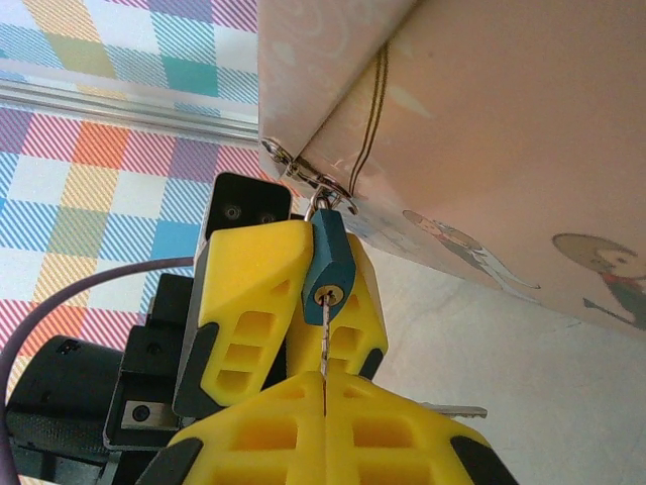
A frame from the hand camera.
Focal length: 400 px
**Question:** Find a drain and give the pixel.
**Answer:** no drain in this image

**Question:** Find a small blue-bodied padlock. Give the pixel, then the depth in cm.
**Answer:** (328, 265), 10.0 centimetres

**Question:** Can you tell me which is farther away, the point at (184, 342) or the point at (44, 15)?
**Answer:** point at (44, 15)

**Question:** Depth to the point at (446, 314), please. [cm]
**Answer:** 31.0

